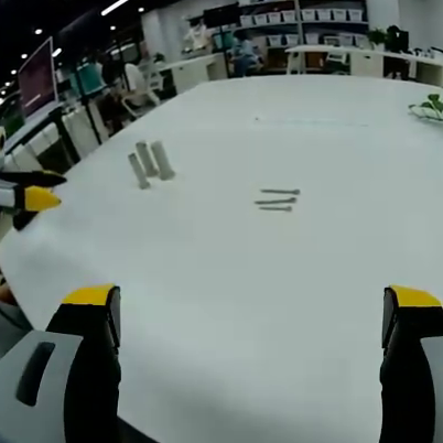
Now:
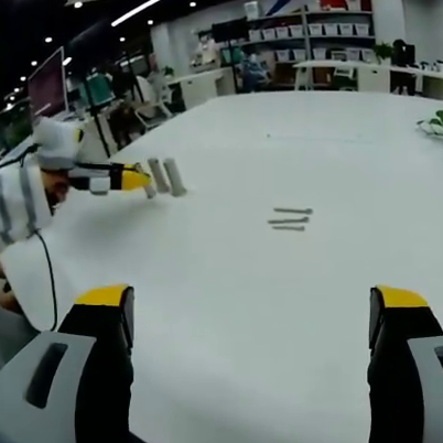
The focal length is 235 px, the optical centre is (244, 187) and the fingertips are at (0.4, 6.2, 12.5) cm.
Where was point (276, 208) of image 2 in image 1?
[263, 189]
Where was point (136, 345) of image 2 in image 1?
[121, 344]
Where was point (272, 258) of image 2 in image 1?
[258, 238]
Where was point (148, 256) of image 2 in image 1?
[136, 240]
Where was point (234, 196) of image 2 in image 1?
[221, 178]
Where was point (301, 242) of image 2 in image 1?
[288, 224]
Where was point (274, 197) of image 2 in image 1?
[262, 179]
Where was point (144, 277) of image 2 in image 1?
[133, 262]
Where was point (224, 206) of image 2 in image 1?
[211, 188]
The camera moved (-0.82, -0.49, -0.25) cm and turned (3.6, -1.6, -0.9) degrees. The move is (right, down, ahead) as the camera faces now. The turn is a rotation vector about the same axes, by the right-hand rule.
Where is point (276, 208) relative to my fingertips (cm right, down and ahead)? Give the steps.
Same point in image 1: (263, 189)
Lens distortion: small
Without the rotation = (263, 189) rotated by (-3.6, 1.6, 0.9) degrees = (270, 204)
Parallax in x = 270 - 276 = -6 px, too small to triangulate
Depth ~ 32.3 cm
Right of the camera = (x - centre x) * depth / focal length = (276 - 244) * 32.3 / 235 = 4.4 cm
Down from the camera = (y - centre y) * depth / focal length = (208 - 187) * 32.3 / 235 = 2.9 cm
Offset = (right, down, depth) - fingertips = (4.4, 2.9, 32.3) - (0.4, 6.2, 12.5) = (4.0, -3.3, 19.8) cm
If I closed now, would that point be between the fingertips? no
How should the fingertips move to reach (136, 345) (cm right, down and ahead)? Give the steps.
Same point in image 1: (121, 344)
Lens distortion: too large to triangulate
Depth ~ 17.1 cm
Right of the camera ~ -10.5 cm
Down from the camera ~ 15.3 cm
Offset = (right, down, depth) - fingertips = (-10.5, 15.3, 17.1) - (0.4, 6.2, 12.5) = (-10.9, 9.1, 4.6) cm
If I closed now, would that point be between the fingertips? no
